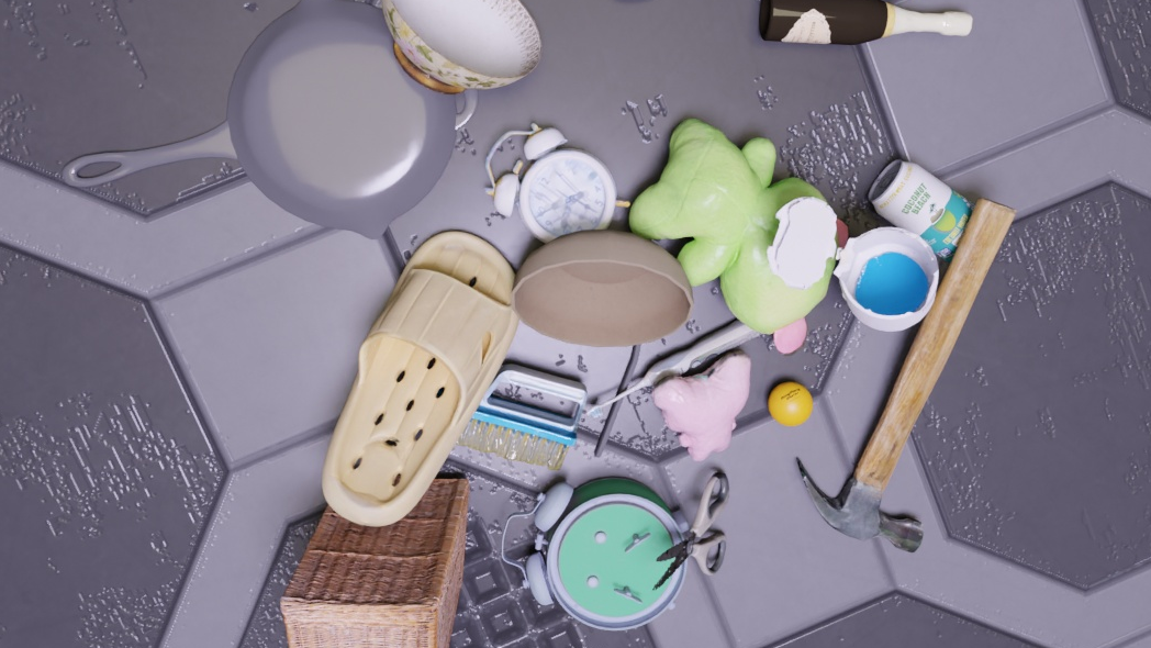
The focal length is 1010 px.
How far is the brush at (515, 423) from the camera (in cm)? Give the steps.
Edge pixels: (474, 413), (575, 442)
Actual size across the line of sight ≈ 9.3 cm
Apparent size = √((575 - 474)² + (442 - 413)²) = 105 px
Depth = focal length × actual size / apparent size = 1010 × 9.3 / 105 = 89.5 cm
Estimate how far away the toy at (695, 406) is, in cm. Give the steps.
Edge pixels: (657, 407), (750, 359)
Actual size across the line of sight ≈ 9.4 cm
Apparent size = √((750 - 657)² + (407 - 359)²) = 105 px
Depth = focal length × actual size / apparent size = 1010 × 9.4 / 105 = 90.4 cm
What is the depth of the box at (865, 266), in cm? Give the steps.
Edge pixels: (772, 240), (935, 297)
Actual size across the line of sight ≈ 13.9 cm
Apparent size = √((935 - 772)² + (297 - 240)²) = 173 px
Depth = focal length × actual size / apparent size = 1010 × 13.9 / 173 = 81.2 cm
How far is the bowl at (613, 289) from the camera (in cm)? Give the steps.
Edge pixels: (512, 290), (692, 290)
Actual size across the line of sight ≈ 15.2 cm
Apparent size = 692 - 512 = 180 px
Depth = focal length × actual size / apparent size = 1010 × 15.2 / 180 = 85.3 cm
